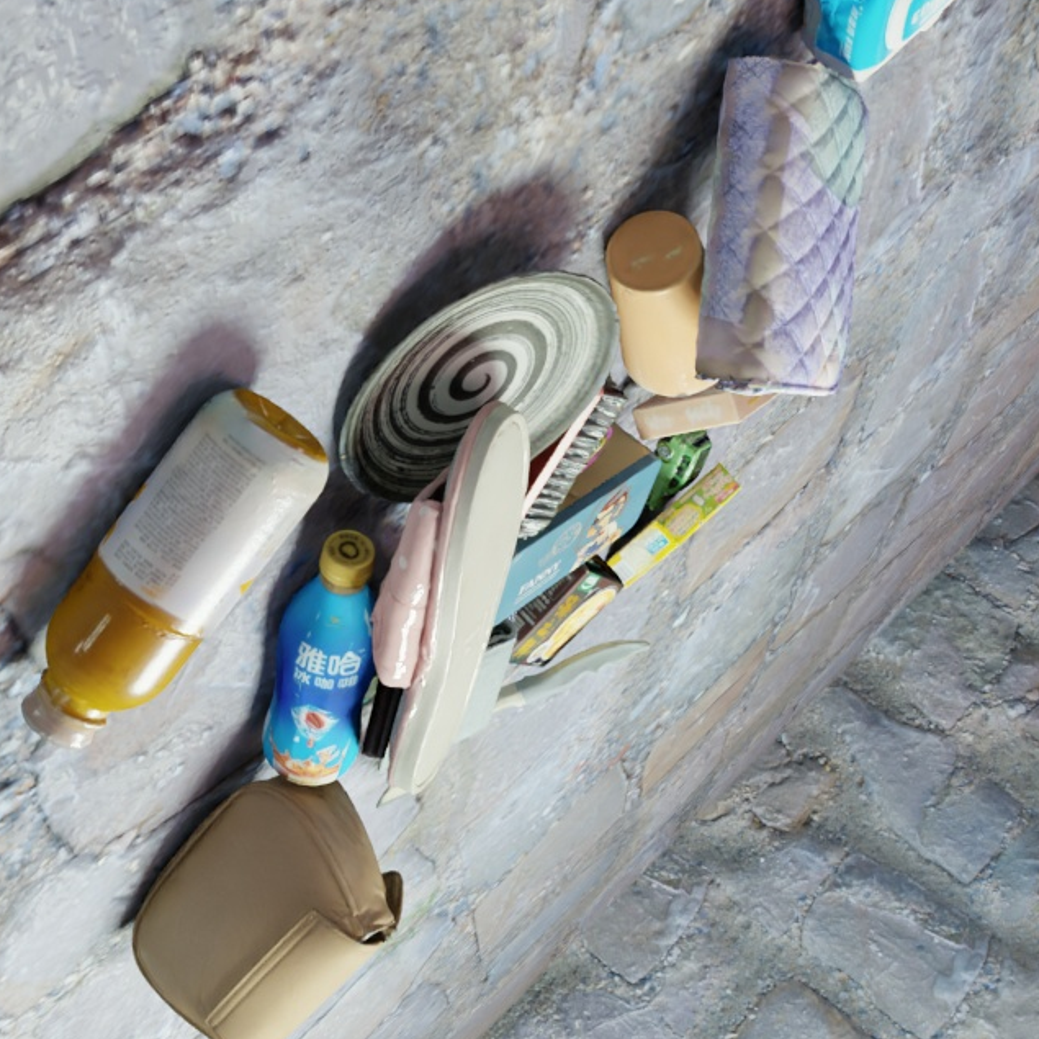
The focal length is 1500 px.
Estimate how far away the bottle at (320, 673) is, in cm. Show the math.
Edges: (342, 529), (305, 786)
Physical span ≈ 16.1 cm
Span in pixels = √((342 − 305)² + (786 − 529)²) = 260 px
Distance = focal length × physical span / span in pixels = 1500 × 16.1 / 260 = 92.9 cm
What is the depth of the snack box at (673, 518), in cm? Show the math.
Edges: (616, 576), (732, 474)
Physical span ≈ 13.6 cm
Span in pixels = √((732 − 616)² + (576 − 474)²) = 154 px
Distance = focal length × physical span / span in pixels = 1500 × 13.6 / 154 = 132.5 cm
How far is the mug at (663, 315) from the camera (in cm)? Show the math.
Edges: (651, 210), (662, 396)
Physical span ≈ 11.9 cm
Span in pixels = √((662 − 651)² + (396 − 210)²) = 186 px
Distance = focal length × physical span / span in pixels = 1500 × 11.9 / 186 = 96.0 cm
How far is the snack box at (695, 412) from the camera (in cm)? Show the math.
Edges: (634, 421), (774, 395)
Physical span ≈ 10.7 cm
Span in pixels = √((774 − 634)² + (421 − 395)²) = 142 px
Distance = focal length × physical span / span in pixels = 1500 × 10.7 / 142 = 113.0 cm
